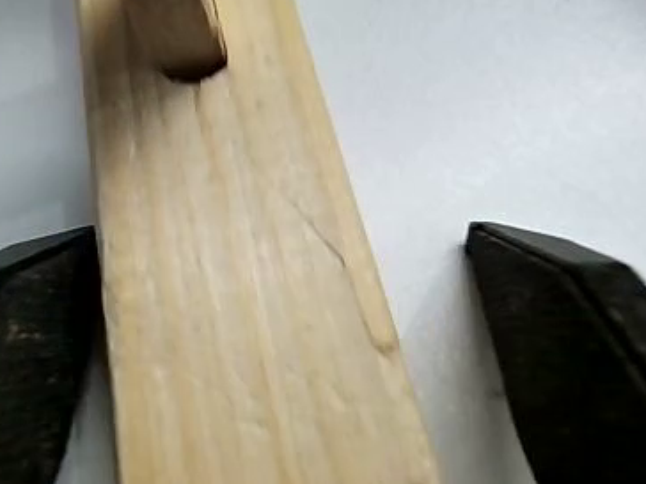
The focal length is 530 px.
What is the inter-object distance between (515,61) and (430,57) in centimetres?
1.8

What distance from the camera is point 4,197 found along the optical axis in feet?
0.311

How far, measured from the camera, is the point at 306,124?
8.3 centimetres

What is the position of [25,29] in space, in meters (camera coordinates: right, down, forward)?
(-0.065, -0.046, 0.109)

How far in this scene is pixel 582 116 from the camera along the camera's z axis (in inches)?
4.46

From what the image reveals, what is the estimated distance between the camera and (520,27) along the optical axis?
4.75 inches

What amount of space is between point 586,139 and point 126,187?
3.50 inches

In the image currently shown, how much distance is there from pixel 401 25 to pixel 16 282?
0.308ft

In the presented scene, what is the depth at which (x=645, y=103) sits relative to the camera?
0.379 feet

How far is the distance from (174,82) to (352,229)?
3.8 cm

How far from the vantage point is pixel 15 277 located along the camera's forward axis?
2.67 inches

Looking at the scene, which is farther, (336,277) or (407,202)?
(407,202)

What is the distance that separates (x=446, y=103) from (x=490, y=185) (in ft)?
0.065

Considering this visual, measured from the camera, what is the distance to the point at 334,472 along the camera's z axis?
67 mm

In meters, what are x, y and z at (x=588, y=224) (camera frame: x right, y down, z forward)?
(0.049, -0.004, 0.105)

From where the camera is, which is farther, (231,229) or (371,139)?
(371,139)

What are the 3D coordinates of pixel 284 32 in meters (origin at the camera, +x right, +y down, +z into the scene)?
(-0.006, -0.035, 0.088)

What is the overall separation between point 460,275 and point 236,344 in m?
0.046

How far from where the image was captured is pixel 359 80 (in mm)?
113

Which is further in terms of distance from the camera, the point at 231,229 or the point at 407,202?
the point at 407,202

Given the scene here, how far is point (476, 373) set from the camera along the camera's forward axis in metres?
0.093
